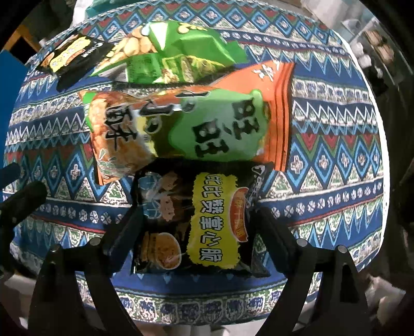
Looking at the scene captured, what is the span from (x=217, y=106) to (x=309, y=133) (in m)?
0.113

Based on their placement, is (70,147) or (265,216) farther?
(70,147)

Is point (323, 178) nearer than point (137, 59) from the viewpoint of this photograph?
No

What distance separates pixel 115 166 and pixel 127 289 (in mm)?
101

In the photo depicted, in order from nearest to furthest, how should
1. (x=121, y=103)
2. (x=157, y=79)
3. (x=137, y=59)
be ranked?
(x=121, y=103), (x=137, y=59), (x=157, y=79)

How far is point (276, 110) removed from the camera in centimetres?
8.9

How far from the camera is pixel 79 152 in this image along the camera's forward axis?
12.7 cm

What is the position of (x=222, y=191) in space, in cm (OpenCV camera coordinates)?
(1.3, 1.4, 9.0)

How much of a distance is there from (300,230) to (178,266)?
0.111 m

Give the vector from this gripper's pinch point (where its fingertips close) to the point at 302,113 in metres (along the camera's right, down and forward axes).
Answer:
(0.103, -0.092, 0.003)

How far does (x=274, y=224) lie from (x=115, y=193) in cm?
12.3

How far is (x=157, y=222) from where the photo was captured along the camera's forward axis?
0.093 m

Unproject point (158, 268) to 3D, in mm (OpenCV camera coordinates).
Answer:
(-26, 63, 82)

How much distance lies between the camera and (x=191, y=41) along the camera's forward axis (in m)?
0.089

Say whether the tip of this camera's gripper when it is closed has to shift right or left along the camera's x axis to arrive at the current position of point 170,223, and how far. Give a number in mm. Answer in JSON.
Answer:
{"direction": "left", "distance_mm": 19}

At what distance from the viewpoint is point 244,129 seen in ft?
0.280

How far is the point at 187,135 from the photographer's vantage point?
0.080 meters

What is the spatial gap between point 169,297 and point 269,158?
13.2 cm

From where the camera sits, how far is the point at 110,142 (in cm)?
8.2

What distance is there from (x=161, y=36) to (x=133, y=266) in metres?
0.173

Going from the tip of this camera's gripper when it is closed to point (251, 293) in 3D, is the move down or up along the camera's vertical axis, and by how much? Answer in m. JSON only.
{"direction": "down", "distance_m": 0.064}

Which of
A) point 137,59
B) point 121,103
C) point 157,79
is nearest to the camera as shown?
point 121,103

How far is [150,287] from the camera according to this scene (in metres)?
0.095

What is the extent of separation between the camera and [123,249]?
71 mm

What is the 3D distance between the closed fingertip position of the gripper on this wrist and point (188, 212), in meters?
0.042

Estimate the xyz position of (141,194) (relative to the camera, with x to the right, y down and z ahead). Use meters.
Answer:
(-0.041, 0.019, 0.105)
